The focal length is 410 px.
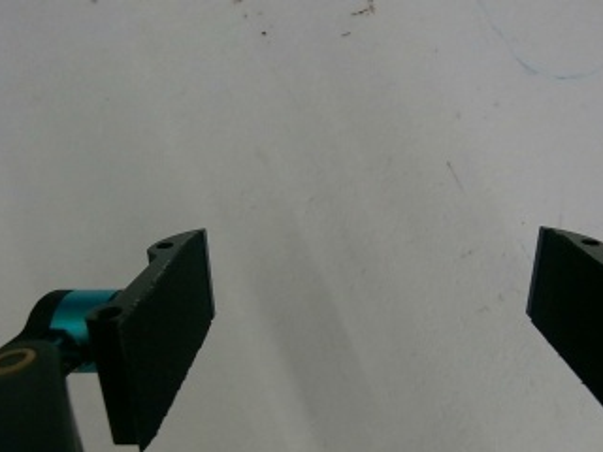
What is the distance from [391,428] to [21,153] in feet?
0.690

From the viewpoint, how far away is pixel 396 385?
0.186 meters

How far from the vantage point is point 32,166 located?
195 millimetres

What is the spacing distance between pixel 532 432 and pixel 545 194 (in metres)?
0.115

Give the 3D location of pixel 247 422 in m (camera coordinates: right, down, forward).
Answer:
(-0.023, 0.087, 0.182)

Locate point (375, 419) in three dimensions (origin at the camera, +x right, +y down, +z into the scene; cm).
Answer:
(3.4, 8.8, 18.3)

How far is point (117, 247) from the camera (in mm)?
190

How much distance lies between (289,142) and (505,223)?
115 millimetres

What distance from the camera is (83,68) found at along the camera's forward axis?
20.2 cm

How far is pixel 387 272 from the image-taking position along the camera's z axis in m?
0.193

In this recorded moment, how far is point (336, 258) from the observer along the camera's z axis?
193mm

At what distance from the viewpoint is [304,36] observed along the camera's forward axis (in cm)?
20.8

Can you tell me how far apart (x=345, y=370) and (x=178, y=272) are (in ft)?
0.404

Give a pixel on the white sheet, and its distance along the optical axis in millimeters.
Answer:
(353, 121), 203 millimeters

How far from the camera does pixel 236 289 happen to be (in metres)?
0.190
